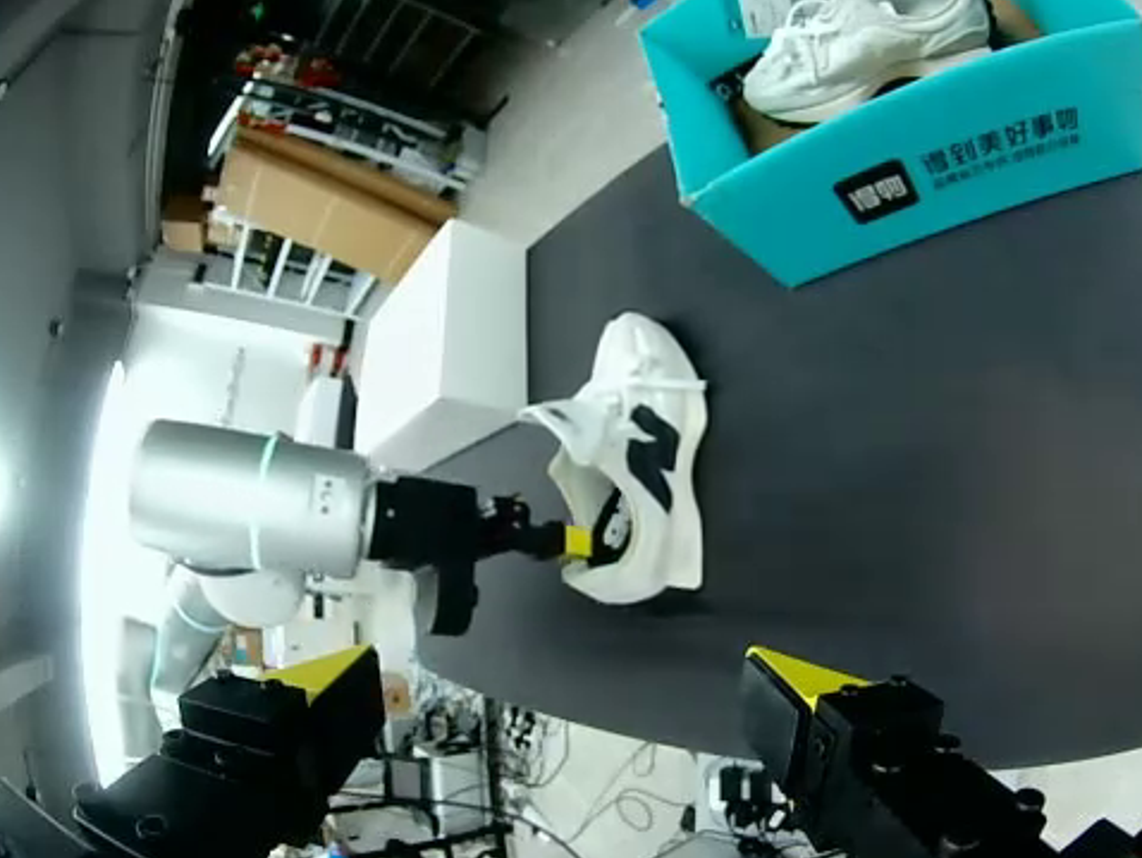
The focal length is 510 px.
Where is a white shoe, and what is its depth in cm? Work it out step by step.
Pixel: (634, 426)
Opposite edges: (553, 479), (698, 440)
Size in pixels = sqrt((698 - 553)^2 + (479 - 440)^2) = 150 px
Physical size: about 14.0 cm
Depth = focal length * physical size / size in pixels = 510 * 14.0 / 150 = 47.6 cm
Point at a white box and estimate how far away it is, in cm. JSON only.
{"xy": [447, 350], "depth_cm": 63.7}
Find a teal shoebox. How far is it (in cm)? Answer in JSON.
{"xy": [834, 199], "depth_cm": 28.0}
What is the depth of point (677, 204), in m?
0.526
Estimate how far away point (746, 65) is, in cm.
39.6
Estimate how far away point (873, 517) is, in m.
0.330
